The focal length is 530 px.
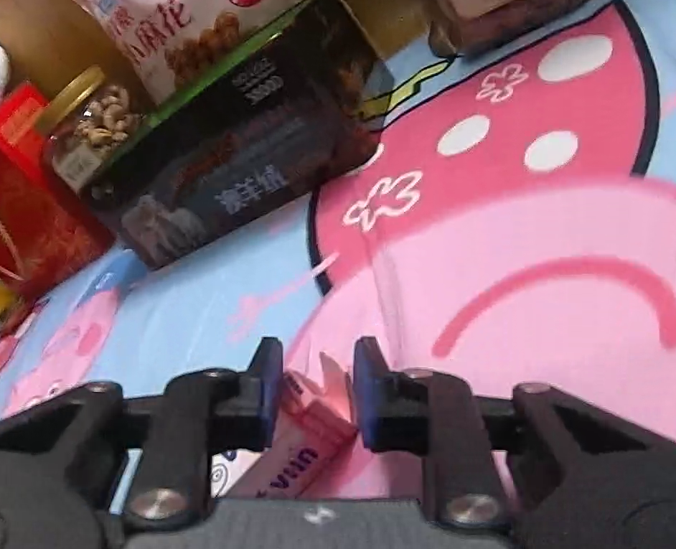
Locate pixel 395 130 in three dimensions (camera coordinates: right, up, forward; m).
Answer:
(0.034, 0.082, 0.298)

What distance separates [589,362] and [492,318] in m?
0.038

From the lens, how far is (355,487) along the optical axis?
15.1 centimetres

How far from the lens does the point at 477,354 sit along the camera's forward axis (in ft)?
0.515

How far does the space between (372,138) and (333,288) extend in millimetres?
111

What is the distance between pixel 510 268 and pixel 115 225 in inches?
11.65

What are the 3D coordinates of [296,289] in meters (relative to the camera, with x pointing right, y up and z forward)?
(-0.019, -0.007, 0.245)

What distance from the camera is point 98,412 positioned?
8.2 centimetres

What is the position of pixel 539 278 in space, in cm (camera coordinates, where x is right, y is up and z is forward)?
(6.3, -0.2, 15.9)

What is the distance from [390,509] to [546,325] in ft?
0.341

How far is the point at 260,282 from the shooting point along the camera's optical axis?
27.1 centimetres

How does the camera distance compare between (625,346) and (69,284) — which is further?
(69,284)

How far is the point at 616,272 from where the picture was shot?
0.461 feet

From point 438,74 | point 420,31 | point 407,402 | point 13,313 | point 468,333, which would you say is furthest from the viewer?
point 13,313

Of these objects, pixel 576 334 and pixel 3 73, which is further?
pixel 3 73

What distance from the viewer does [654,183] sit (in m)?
0.149

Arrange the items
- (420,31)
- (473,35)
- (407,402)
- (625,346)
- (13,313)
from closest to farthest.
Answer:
(407,402) < (625,346) < (473,35) < (420,31) < (13,313)

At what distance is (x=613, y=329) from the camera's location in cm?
13.0

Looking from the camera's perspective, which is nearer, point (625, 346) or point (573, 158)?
point (625, 346)

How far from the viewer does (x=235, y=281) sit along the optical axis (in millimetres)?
289

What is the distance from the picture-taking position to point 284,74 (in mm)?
264

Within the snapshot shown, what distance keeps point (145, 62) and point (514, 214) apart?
39.1 centimetres

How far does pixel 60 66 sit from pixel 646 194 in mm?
606
